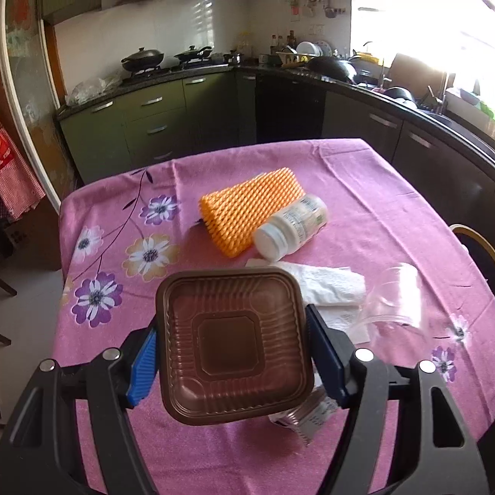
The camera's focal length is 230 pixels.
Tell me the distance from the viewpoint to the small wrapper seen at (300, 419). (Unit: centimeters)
12.4 centimeters
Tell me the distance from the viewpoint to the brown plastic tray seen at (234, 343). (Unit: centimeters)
10.0 centimeters
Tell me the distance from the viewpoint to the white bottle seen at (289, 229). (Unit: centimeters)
22.5 centimeters
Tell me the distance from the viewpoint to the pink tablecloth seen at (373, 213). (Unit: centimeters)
29.6 centimeters
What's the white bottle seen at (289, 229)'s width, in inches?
1.7 inches
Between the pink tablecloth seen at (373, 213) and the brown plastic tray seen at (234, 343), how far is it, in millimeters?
295 millimeters
